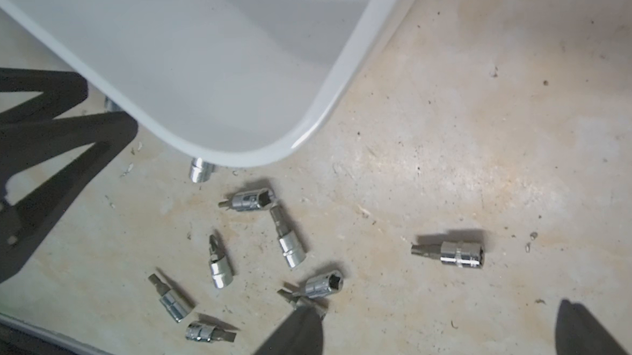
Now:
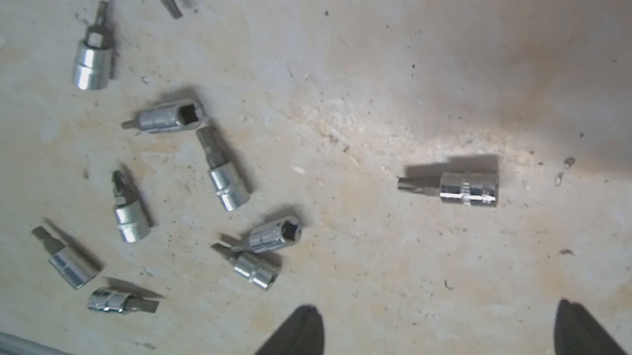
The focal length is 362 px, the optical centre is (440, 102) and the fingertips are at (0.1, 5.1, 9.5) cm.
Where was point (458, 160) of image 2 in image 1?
[454, 232]
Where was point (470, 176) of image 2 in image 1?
[461, 245]
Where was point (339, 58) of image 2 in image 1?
[368, 162]
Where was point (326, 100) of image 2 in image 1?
[359, 189]
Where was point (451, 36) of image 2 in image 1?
[443, 149]
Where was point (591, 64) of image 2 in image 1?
[540, 169]
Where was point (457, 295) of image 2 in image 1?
[461, 333]
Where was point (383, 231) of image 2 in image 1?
[403, 282]
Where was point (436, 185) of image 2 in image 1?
[438, 251]
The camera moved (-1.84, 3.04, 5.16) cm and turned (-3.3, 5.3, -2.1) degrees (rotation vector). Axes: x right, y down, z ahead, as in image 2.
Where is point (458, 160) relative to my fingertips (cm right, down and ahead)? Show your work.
Same point in image 1: (454, 232)
Lens distortion: small, but non-square pixels can throw off triangulation
Estimated depth ≈ 13.3 cm
Right of the camera = (x - centre x) * depth / focal length = (458 - 440) * 13.3 / 362 = 0.7 cm
Down from the camera = (y - centre y) * depth / focal length = (160 - 102) * 13.3 / 362 = 2.1 cm
From the fingertips = (right, down, depth) - fingertips = (0.7, 2.1, 13.3) - (0.1, 5.1, 9.5) = (0.6, -3.0, 3.8) cm
Would the fingertips close on that exact spot? no
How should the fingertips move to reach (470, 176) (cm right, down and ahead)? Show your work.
Same point in image 1: (461, 245)
Lens distortion: small
Corrected for the turn = (461, 245) rotated by (3.3, -5.3, 2.1) degrees = (423, 221)
Disparity in x = 423 - 470 = -47 px
Pixels from centre = 423 - 440 = -17 px
Depth = (focal length * move right - pixels from centre * move ahead) / disparity = (362 * (-1.84) - (-17) * 5.16) / (-47) = (-666.08 - (-87.72)) / (-47) = -578.36 / (-47) = 12.3 cm
Right of the camera ≈ 1.0 cm
Down from the camera ≈ 2.3 cm
From the fingertips = (right, down, depth) - fingertips = (1.0, 2.3, 12.3) - (0.1, 5.1, 9.5) = (0.9, -2.8, 2.8) cm
Would the fingertips close on that exact spot? no
